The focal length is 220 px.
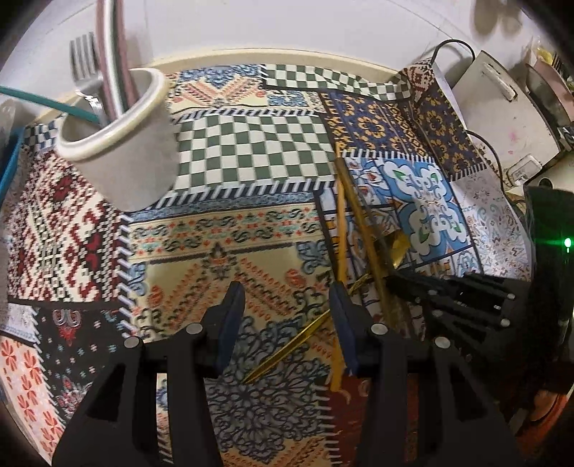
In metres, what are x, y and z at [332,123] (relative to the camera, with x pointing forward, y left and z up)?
(0.244, -0.055, 0.133)

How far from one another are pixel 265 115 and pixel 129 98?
0.153 m

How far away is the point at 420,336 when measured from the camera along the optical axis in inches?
6.60

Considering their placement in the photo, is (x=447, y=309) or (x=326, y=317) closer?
(x=447, y=309)

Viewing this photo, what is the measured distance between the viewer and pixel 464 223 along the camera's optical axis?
0.235 metres

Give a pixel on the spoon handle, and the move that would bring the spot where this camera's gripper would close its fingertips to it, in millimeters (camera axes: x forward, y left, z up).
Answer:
[287,348], offset (17, 0, -52)

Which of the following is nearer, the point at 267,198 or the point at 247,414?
the point at 247,414

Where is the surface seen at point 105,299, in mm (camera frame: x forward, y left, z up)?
(129, 151, -56)

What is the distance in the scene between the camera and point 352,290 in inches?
6.78

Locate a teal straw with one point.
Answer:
(47, 104)

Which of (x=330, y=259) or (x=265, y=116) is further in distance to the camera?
(x=265, y=116)

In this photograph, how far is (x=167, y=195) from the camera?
0.569ft

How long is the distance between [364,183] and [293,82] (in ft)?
0.595

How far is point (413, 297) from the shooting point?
0.463 feet

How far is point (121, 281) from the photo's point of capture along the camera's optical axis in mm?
139

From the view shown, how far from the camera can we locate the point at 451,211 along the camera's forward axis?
236 millimetres

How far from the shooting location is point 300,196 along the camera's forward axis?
19.6 centimetres

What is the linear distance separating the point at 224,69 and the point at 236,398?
353mm

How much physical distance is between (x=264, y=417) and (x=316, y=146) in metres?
0.258

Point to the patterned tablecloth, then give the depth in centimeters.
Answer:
(230,237), 17.1 centimeters
